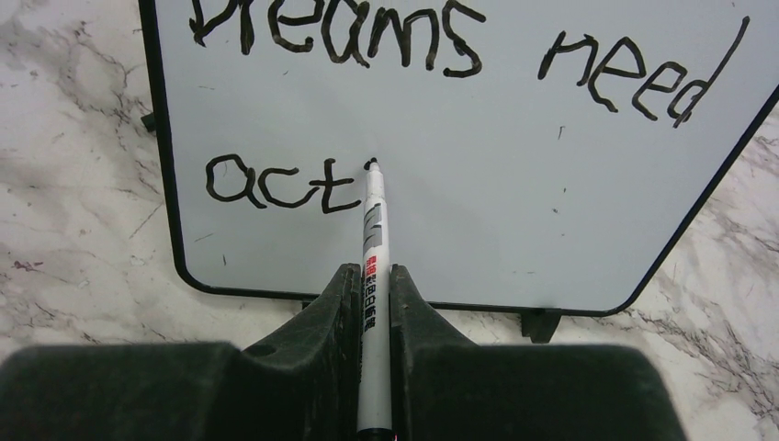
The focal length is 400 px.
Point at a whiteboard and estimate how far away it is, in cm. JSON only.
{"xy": [556, 118], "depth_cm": 18.7}
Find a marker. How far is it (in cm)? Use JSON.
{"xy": [374, 399], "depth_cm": 10.0}
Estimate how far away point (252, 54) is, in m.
0.162
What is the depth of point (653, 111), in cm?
19.0
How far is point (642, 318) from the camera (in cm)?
32.4
